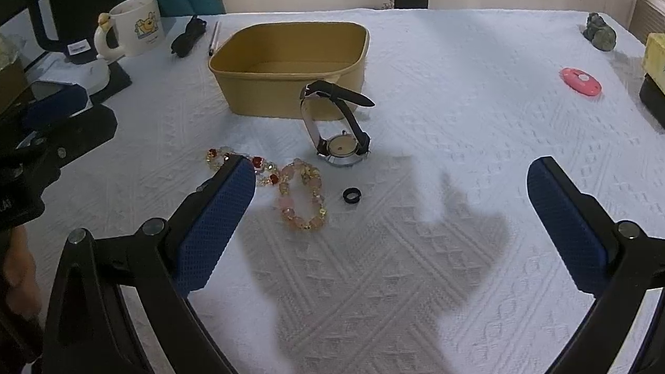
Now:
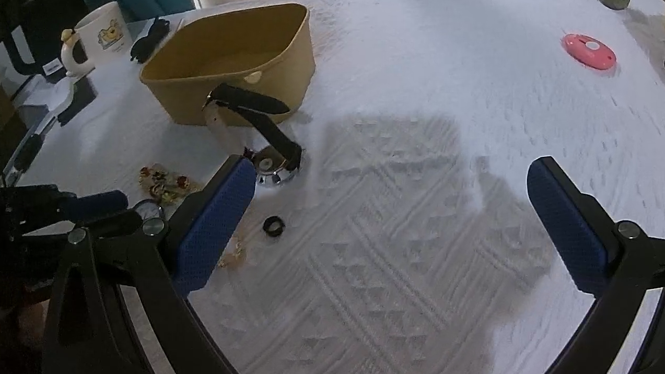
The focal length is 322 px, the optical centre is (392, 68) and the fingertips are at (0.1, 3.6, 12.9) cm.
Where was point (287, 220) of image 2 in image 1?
[362, 191]
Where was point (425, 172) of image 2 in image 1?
[466, 160]
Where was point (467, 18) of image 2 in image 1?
[484, 50]
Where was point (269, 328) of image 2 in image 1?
[356, 275]
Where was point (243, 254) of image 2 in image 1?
[325, 218]
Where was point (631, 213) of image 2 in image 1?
[611, 194]
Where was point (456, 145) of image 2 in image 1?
[486, 142]
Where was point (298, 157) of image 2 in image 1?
[367, 144]
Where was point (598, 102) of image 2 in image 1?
[586, 119]
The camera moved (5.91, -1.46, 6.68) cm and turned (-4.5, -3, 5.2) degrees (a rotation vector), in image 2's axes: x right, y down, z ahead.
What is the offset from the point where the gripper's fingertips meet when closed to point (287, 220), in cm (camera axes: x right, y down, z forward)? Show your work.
Same point in image 1: (362, 191)
Lens distortion: too large to triangulate
Depth by eye ≈ 16.9 cm
Right of the camera ≈ -6.2 cm
Down from the camera ≈ 9.0 cm
Offset = (right, down, depth) - fingertips = (-6.2, 9.0, 16.9) - (0.1, 3.6, 12.9) = (-6.3, 5.4, 4.0) cm
Between the fingers? no
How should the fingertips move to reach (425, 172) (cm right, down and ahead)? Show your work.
Same point in image 1: (466, 160)
Lens distortion: small
Without the rotation = (466, 160) rotated by (4.5, 3, -5.2) degrees = (489, 127)
Parallax in x = 489 - 425 = 64 px
Pixels from centre = 489 - 392 = 97 px
Depth = (focal length × move right - pixels from centre × move ahead) / parallax = (322 × 5.91 - 97 × 6.68) / 64 = (1903.02 - 647.96) / 64 = 1255.06 / 64 = 19.6 cm
Right of the camera ≈ 2.1 cm
Down from the camera ≈ 6.6 cm
Offset = (right, down, depth) - fingertips = (2.1, 6.6, 19.6) - (0.1, 3.6, 12.9) = (2.0, 3.0, 6.7) cm
Between the fingers? no
